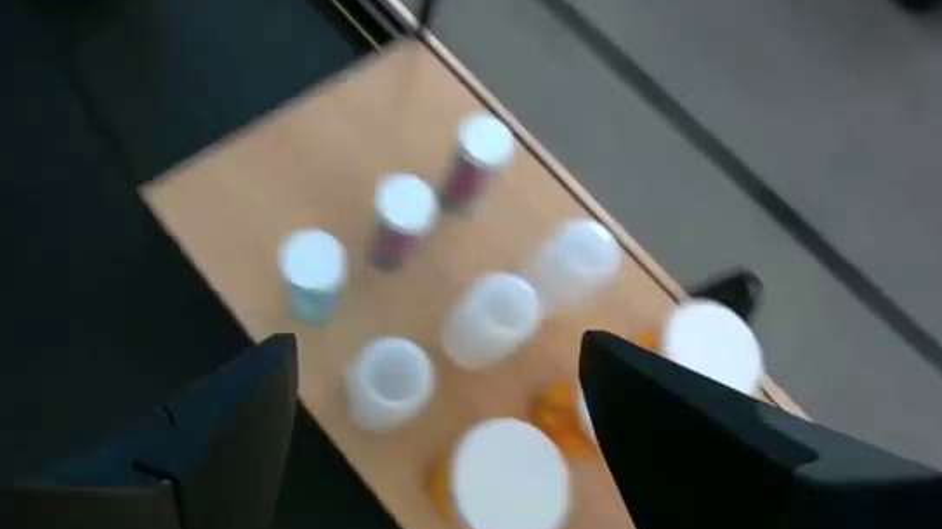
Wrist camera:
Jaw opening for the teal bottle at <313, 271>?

About 1.0 in

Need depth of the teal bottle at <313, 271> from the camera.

About 9.0 in

